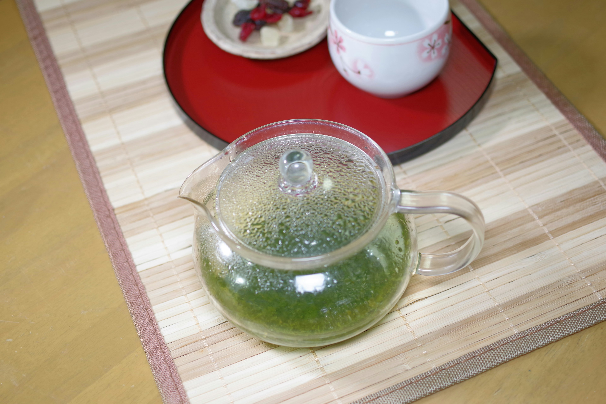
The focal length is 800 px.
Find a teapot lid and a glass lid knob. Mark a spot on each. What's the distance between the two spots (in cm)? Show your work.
Teapot lid: pixel (299, 195), depth ≈ 41.9 cm
Glass lid knob: pixel (297, 171), depth ≈ 41.1 cm
Difference across the image ≈ 1.2 cm
Depth difference = 41.9 - 41.1 = 0.8 cm
Total distance = √(difference across the image² + depth difference²) = √(1.2² + 0.8²) = 1.4 cm
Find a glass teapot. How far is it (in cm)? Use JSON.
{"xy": [313, 233], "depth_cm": 41.0}
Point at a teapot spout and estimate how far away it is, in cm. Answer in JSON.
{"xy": [204, 180], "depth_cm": 45.4}
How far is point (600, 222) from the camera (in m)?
0.51
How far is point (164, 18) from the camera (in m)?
0.68
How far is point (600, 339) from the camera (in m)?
0.46
